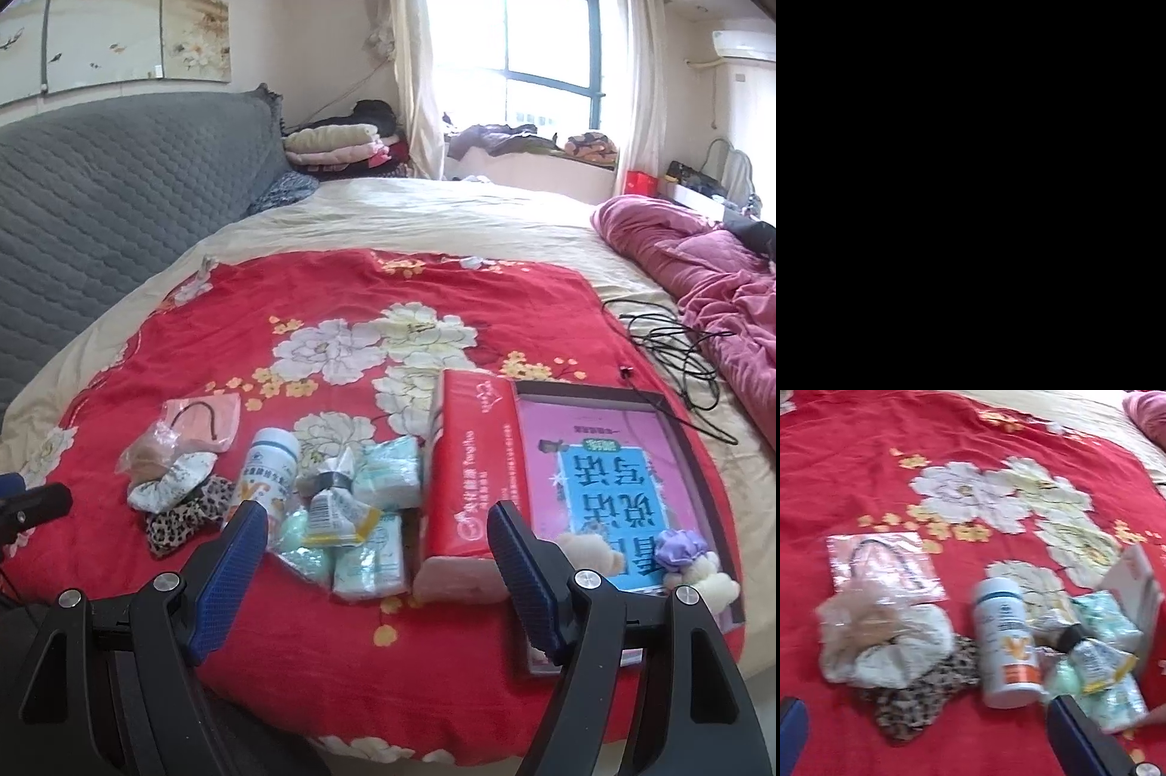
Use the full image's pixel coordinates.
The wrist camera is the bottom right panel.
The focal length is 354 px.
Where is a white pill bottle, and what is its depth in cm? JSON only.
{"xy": [1006, 646], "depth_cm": 27.6}
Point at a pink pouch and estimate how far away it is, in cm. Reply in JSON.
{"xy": [885, 568], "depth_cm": 32.1}
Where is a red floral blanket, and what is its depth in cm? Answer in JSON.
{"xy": [819, 479], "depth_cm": 41.2}
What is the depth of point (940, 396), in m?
0.606
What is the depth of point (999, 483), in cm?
49.6
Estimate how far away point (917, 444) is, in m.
0.522
